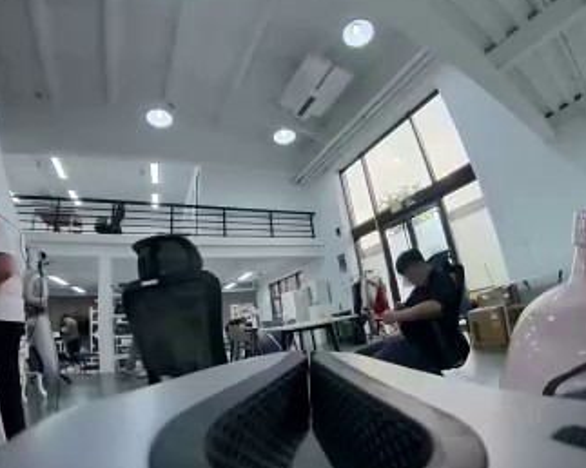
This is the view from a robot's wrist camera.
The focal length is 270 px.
Depth to pixel (309, 245), please. Use centimeters. Roughly is fine.
About 712 centimeters
At what distance from the camera does pixel (60, 225) appear? Use centimeters. Roughly is fine.
About 504 centimeters
What is the direct line distance between pixel (91, 100) and pixel (517, 22)? Use centimeters. Roughly is fine.
About 737 centimeters
Which is the more distant of pixel (263, 242) and pixel (198, 86)?
Pixel (263, 242)
